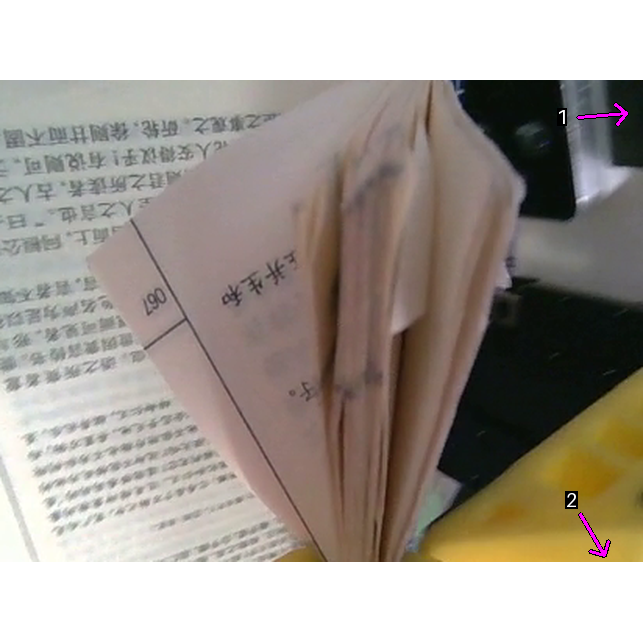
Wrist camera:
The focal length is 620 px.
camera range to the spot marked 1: 13.7 cm
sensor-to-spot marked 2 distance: 8.6 cm
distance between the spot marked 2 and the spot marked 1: 10.0 cm
